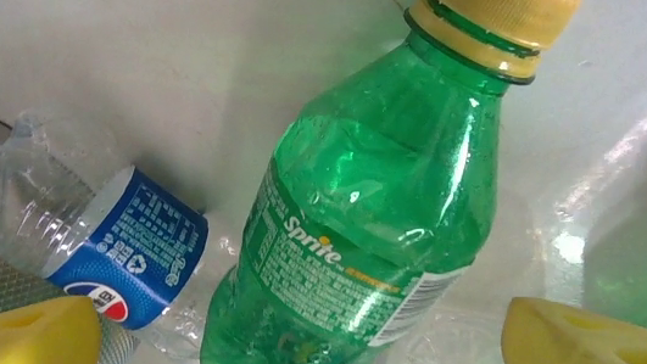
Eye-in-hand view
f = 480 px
1. in this photo, which way does the bottle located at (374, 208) have to slide to end up at the blue label: right or left?
Left.
2. If a person carried the blue label to the bottle, would they be moving it farther from the camera or closer to the camera?
Closer.
